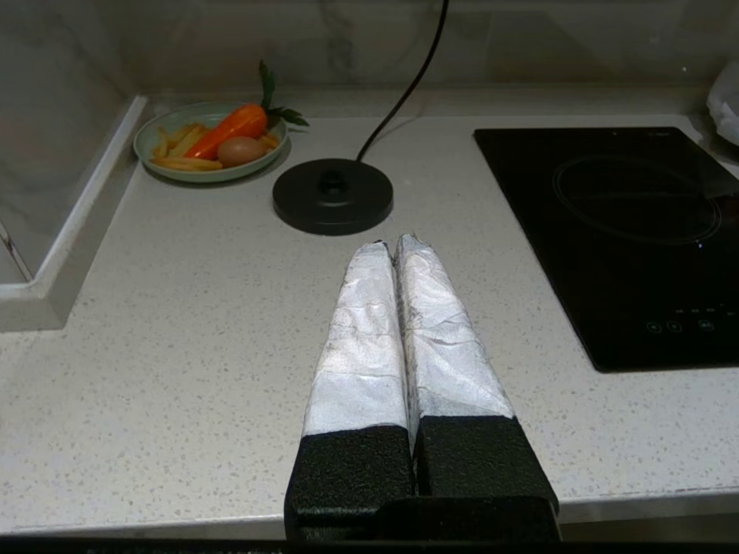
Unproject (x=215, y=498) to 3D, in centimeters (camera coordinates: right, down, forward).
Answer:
(-10.2, 14.7, 32.3)

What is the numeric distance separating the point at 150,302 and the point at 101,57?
323mm

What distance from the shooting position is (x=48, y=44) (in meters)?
0.451

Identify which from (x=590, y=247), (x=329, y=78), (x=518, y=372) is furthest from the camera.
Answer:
(x=329, y=78)

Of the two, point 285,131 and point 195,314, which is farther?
point 285,131

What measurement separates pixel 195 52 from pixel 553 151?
0.498 m

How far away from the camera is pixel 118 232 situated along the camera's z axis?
0.520 meters

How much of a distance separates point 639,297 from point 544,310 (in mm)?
92

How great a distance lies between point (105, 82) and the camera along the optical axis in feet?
1.886

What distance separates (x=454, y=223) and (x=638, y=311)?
20.0cm

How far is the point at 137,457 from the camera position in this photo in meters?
0.339

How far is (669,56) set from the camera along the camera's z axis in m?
0.761

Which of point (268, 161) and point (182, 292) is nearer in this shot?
point (182, 292)

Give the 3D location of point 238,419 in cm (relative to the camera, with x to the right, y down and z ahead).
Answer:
(-9.8, 10.7, 36.7)

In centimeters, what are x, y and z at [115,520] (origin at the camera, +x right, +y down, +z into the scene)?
(-16.3, 15.6, 30.8)

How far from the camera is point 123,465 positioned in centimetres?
33.4

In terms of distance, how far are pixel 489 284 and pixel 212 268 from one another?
0.890 ft

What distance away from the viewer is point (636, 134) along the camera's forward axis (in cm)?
73.2

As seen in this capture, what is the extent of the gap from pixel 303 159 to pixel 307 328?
0.952ft

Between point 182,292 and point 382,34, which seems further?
point 382,34

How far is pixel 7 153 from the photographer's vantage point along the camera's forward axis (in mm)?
378

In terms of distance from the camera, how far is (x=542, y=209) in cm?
58.2

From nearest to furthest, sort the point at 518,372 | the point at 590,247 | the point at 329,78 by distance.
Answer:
the point at 518,372
the point at 590,247
the point at 329,78
